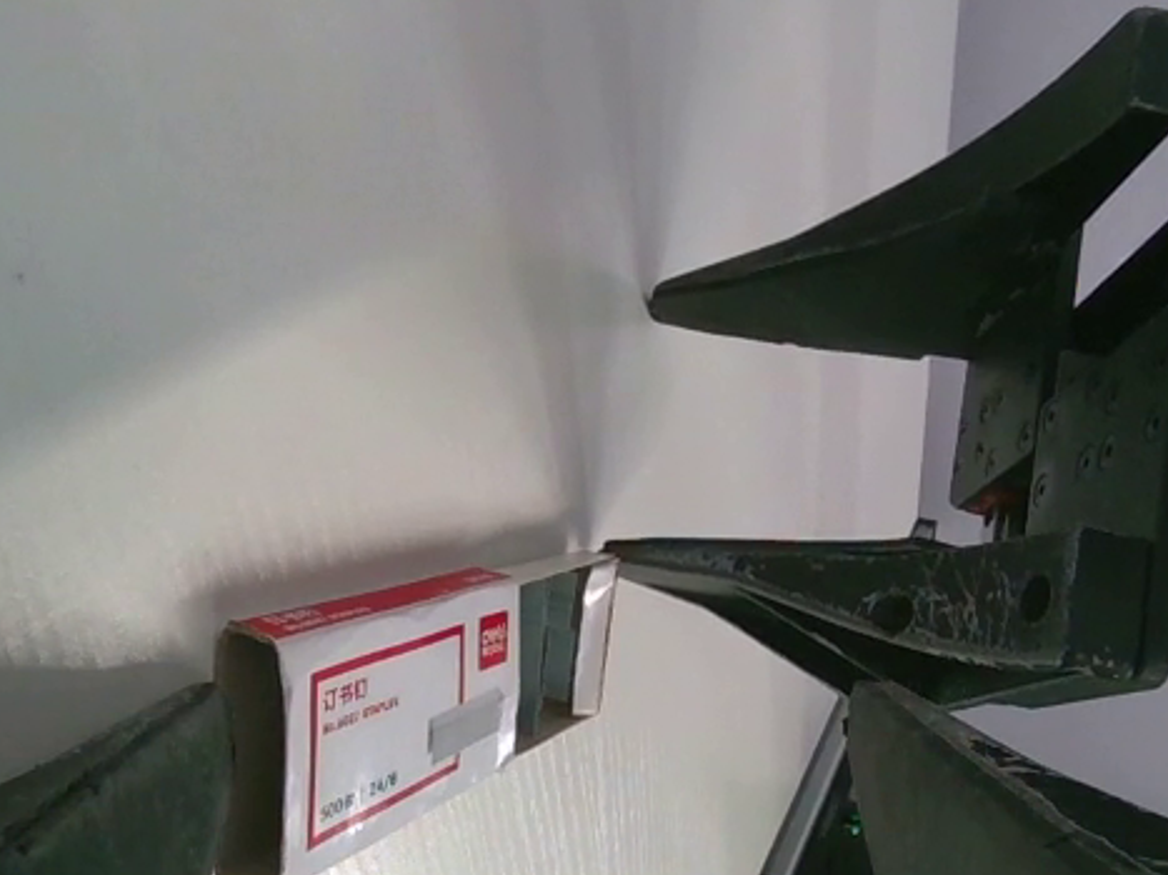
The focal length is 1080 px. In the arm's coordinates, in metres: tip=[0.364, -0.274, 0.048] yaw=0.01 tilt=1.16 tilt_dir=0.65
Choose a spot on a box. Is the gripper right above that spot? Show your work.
Box: pixel (396, 686)
Going straight down, the gripper lands at: (355, 668)
Offset right in the image ≈ 0.010 m
Offset up in the image ≈ -0.006 m
Image right, in the arm's axes = (cos(yaw), sin(yaw)) = (cos(0.01), sin(0.01)) = (1.000, 0.010)
Image up, in the arm's axes = (-sin(yaw), cos(yaw)) = (-0.010, 1.000)
Move = offset right · image right + offset up · image up = 0.010 · (1.000, 0.010) + (-0.006) · (-0.010, 1.000) = (0.010, -0.006) m
Target = tip + move = (0.364, -0.274) + (0.010, -0.006) = (0.374, -0.280) m
Distance to move = √(0.010² + (-0.006)²) = 0.012 m
Lined up (within 0.02 m)? 0.012 < 0.02, so yes
